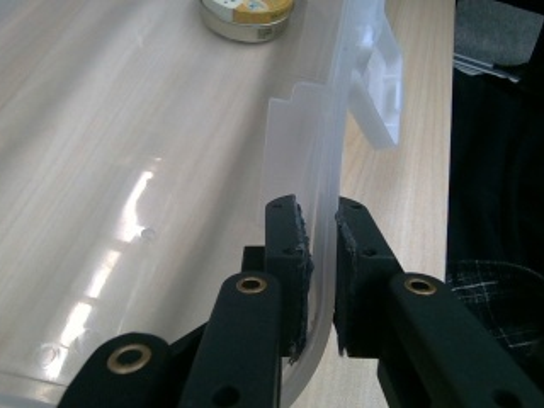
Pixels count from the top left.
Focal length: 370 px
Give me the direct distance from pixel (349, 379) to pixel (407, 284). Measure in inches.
About 4.7 in
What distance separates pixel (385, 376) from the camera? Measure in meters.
About 0.072 m
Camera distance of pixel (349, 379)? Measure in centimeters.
About 16.9 cm
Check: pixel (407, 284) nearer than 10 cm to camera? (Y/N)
Y
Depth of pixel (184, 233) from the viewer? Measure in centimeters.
About 19.5 cm
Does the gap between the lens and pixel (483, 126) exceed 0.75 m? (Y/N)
N
